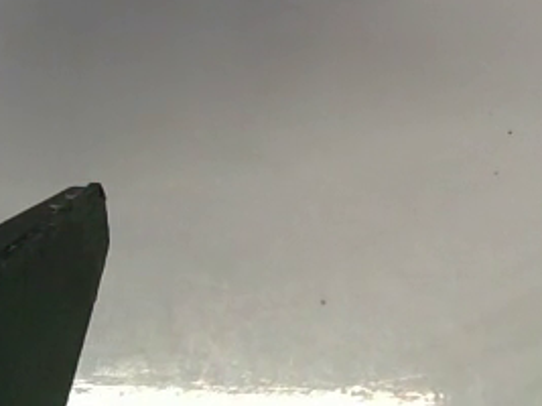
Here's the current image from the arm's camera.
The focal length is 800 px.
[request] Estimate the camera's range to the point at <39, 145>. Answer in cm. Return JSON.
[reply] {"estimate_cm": 18.8}
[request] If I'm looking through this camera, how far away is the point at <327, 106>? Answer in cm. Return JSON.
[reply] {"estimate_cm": 20.4}
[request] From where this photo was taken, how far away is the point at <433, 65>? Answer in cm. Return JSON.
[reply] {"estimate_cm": 20.9}
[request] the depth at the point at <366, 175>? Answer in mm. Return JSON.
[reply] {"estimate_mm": 211}
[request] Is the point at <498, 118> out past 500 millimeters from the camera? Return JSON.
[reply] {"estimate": false}
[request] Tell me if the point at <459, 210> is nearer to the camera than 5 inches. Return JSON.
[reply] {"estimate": false}
